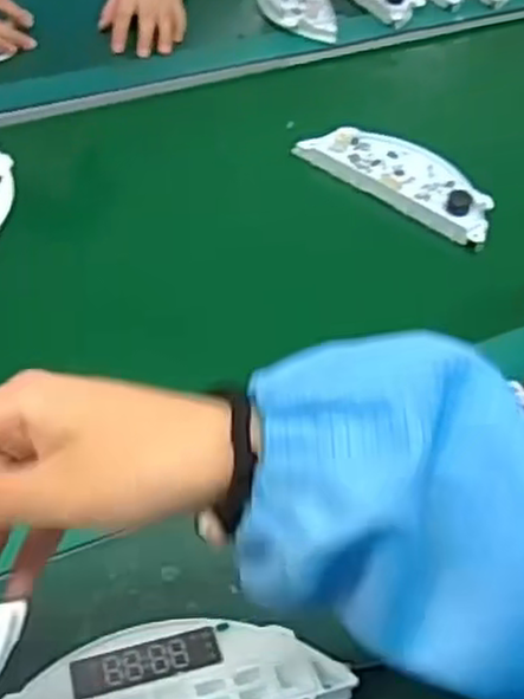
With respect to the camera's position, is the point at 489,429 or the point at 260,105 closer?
the point at 489,429

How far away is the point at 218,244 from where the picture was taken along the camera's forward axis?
2.520 feet

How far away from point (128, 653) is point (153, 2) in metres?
0.693

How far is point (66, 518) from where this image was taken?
0.290m

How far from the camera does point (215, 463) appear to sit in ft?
0.964

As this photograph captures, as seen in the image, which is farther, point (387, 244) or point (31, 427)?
point (387, 244)

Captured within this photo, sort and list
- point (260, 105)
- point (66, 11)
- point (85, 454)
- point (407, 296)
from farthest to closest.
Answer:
point (66, 11) > point (260, 105) > point (407, 296) > point (85, 454)

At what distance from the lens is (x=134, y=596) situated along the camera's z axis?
0.482 m

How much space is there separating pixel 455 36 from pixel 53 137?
46.3 centimetres

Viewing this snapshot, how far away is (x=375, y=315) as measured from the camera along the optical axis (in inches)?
29.38

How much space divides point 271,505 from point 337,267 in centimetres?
48.1

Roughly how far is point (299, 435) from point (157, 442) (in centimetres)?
4.9

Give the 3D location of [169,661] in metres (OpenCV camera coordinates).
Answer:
(-0.046, 0.156, 0.426)

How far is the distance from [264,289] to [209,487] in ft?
1.587

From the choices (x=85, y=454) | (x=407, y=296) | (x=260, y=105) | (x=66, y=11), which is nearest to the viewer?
(x=85, y=454)

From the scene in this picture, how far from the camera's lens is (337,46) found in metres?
0.907

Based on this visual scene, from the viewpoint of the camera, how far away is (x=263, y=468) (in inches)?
11.65

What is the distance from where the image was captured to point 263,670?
1.387 ft

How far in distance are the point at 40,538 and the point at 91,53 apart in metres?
0.645

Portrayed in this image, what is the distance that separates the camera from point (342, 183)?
0.754 m

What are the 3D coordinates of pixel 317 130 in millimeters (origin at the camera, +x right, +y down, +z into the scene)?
(51, -202, 810)

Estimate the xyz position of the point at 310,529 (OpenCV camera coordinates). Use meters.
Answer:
(0.016, 0.059, 0.284)

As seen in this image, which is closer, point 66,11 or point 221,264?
point 221,264
